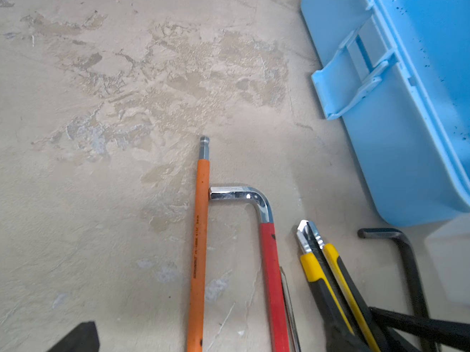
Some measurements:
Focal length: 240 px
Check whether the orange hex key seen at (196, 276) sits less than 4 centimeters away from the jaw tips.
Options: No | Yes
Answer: No
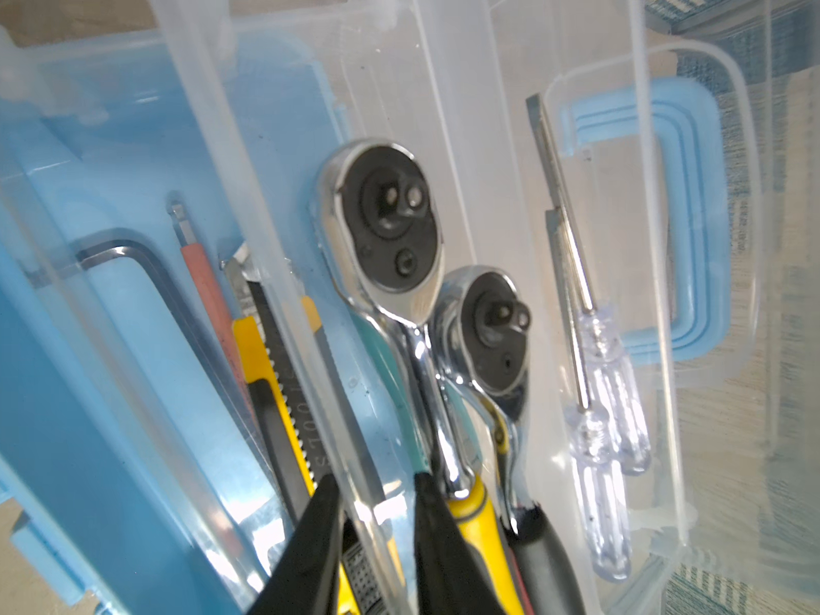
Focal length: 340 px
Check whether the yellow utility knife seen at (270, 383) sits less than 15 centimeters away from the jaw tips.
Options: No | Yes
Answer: Yes
